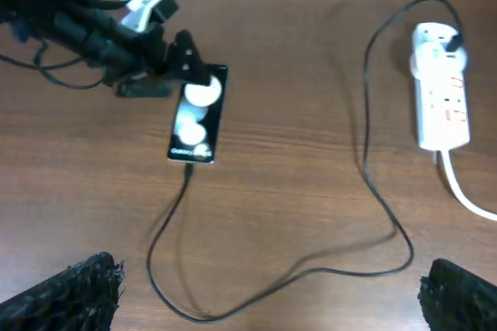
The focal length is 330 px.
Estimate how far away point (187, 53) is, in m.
0.40
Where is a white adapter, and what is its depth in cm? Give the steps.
Location: (438, 65)
Edge pixels: (416, 87), (463, 85)
Size in pixels = sqrt((463 - 416)**2 + (87 - 85)**2) = 47 px
True size ~ 7.0 cm
Distance = focal length * true size / size in pixels = 330 * 7.0 / 47 = 49.1 cm
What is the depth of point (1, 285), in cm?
43.3
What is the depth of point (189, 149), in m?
0.48
